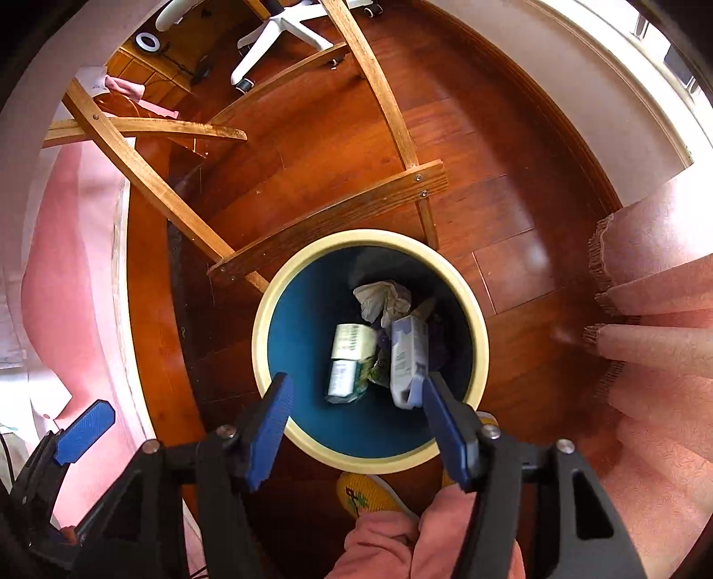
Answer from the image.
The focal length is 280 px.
- the spot at pixel <420, 485> z-depth (metres): 0.49
- distance from the spot at pixel <353, 86> to the spot at pixel <526, 274> (metres): 0.62
- more distant: the spot at pixel <199, 172> or the spot at pixel <353, 86>: spot at pixel <199, 172>
